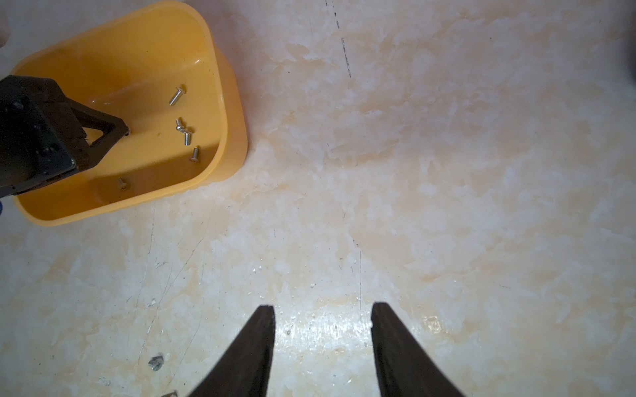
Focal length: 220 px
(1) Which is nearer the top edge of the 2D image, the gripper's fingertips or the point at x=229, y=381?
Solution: the gripper's fingertips
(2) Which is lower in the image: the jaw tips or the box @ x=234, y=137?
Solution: the jaw tips
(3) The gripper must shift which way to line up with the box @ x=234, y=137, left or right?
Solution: left
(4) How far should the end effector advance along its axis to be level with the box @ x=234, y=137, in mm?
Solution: 149
